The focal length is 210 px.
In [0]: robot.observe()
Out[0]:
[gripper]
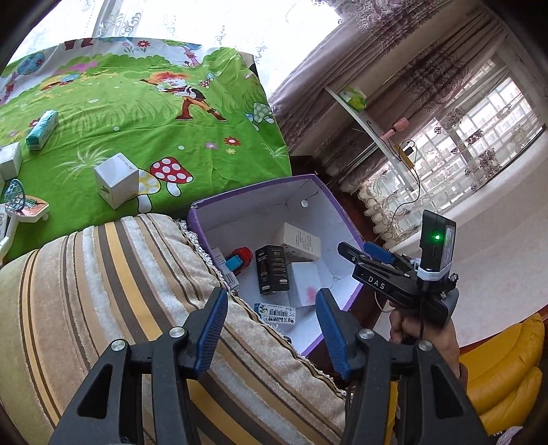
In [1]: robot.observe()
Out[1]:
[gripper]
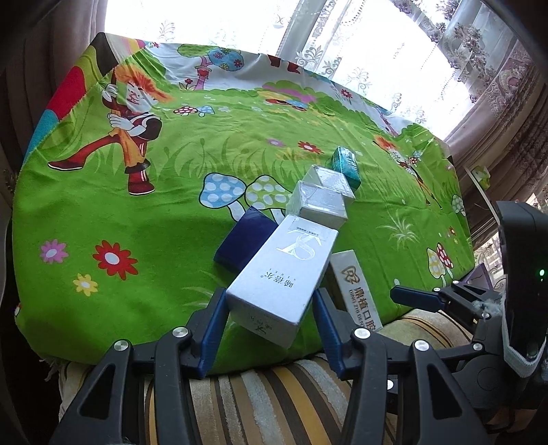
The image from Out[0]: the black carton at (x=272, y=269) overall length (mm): 86
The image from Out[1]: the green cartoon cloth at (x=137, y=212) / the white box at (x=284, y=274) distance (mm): 132
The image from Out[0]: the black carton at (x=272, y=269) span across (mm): 53
